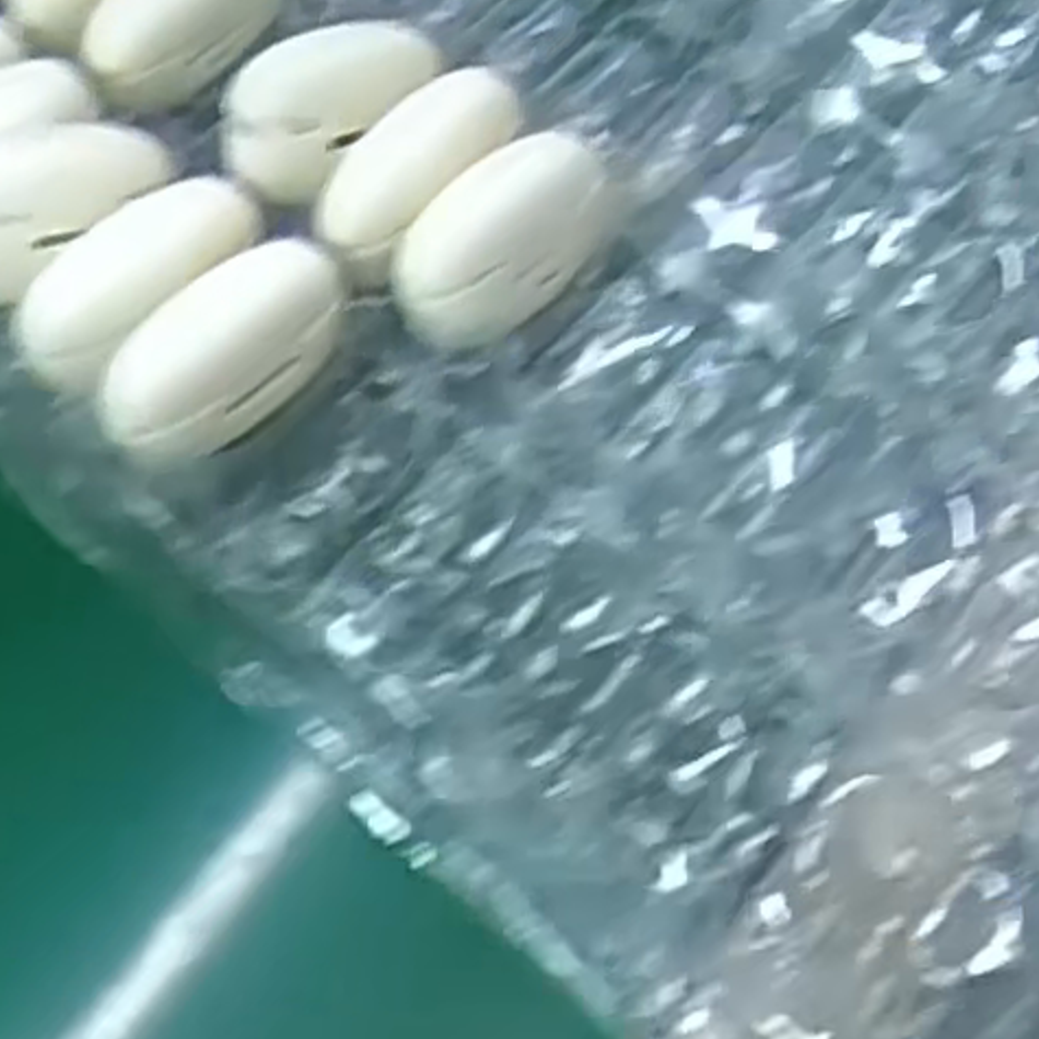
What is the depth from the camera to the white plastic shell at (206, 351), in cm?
38.5
